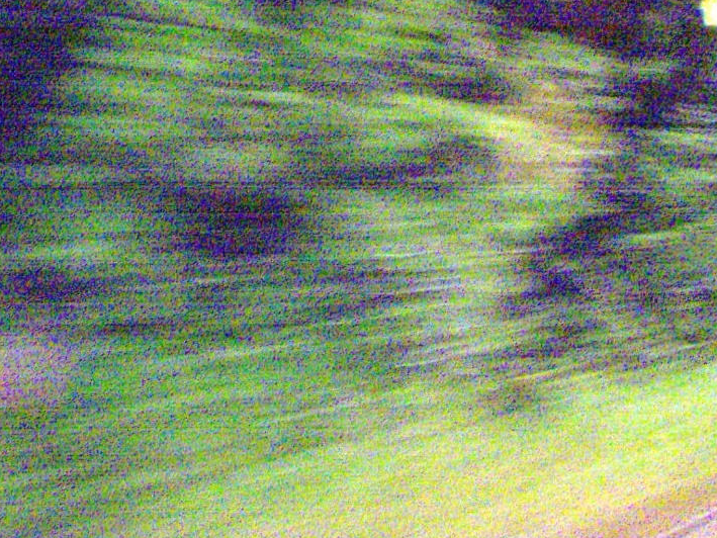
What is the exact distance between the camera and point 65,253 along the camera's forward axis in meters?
4.62

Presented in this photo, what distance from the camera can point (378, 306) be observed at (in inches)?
219

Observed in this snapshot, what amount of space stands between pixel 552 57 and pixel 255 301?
3.50 m

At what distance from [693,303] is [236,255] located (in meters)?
4.07

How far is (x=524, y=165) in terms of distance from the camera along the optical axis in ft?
23.7

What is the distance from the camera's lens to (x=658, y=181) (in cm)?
833

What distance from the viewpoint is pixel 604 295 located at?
7055 millimetres

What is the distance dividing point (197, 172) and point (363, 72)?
85.2 inches

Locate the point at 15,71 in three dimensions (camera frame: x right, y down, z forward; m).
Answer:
(-1.80, -0.99, 5.03)

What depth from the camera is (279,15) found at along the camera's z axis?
21.5ft

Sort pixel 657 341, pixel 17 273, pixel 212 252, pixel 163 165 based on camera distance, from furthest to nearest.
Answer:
pixel 657 341, pixel 212 252, pixel 163 165, pixel 17 273

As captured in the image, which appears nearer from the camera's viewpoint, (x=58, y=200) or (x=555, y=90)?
(x=58, y=200)

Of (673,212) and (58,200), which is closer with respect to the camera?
(58,200)

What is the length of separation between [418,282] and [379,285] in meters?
0.20

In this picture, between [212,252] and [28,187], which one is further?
[212,252]

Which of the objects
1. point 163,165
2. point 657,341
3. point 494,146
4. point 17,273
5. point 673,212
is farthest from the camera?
point 673,212

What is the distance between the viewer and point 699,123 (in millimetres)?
9821

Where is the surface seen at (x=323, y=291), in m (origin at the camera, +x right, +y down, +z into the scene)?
(-0.20, 0.11, 5.43)

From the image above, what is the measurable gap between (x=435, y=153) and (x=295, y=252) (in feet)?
5.34

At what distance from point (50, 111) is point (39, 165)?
35cm

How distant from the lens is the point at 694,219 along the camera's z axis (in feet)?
24.6

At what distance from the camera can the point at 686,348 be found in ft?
23.6

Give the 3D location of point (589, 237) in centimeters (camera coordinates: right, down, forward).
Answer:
(180, -26, 832)
